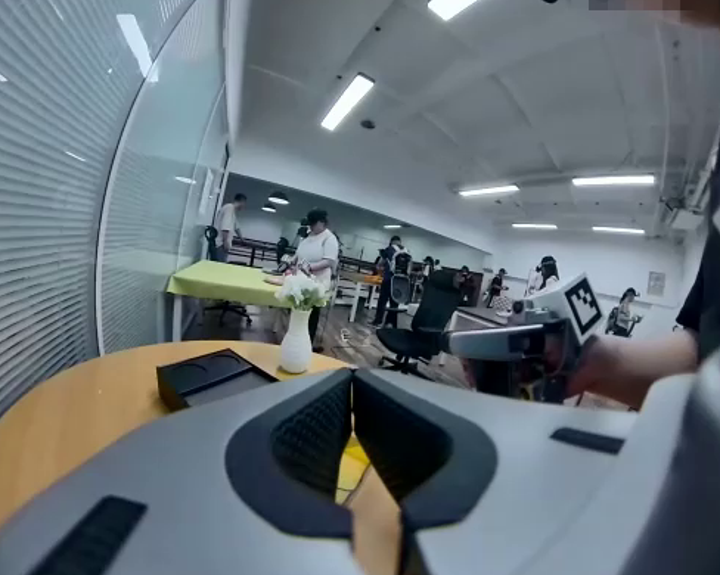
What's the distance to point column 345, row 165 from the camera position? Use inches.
around 158.7 inches
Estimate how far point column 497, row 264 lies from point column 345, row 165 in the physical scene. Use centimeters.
around 507.2 centimeters
